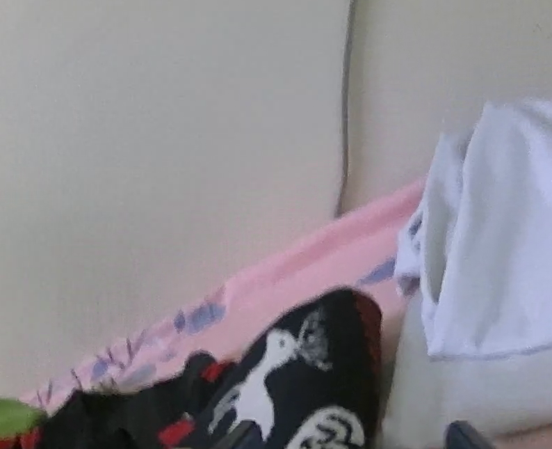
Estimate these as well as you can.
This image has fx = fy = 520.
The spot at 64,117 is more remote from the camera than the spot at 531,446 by 28.2 centimeters.
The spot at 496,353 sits 17.7 centimeters from the camera.
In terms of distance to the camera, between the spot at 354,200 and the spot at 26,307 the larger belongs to the spot at 26,307.
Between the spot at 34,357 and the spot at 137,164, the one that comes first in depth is the spot at 137,164.
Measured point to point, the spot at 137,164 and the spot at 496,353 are 33.5 centimeters apart.
